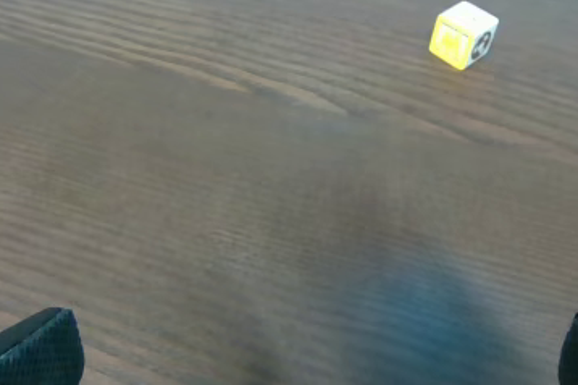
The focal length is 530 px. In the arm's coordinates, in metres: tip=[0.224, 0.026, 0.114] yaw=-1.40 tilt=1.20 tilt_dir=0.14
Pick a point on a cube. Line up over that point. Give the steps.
Cube: pixel (465, 25)
Spot straight below the gripper: below the image
Offset right in the image ~ 0.105 m
Offset up in the image ~ 0.254 m
Image right, in the arm's axes = (cos(yaw), sin(yaw)) = (cos(-1.40), sin(-1.40)) = (0.170, -0.985)
Image up, in the arm's axes = (-sin(yaw), cos(yaw)) = (0.985, 0.170)
Move = offset right * image right + offset up * image up = 0.105 * (0.170, -0.985) + 0.254 * (0.985, 0.170) = (0.268, -0.060) m
Goal = tip + move = (0.224, 0.026) + (0.268, -0.060) = (0.492, -0.034) m
Length of the move = sqrt(0.268**2 + (-0.060)**2) = 0.275 m
Lined up before moving (within 0.02 m)? 0.275 >= 0.02, so no
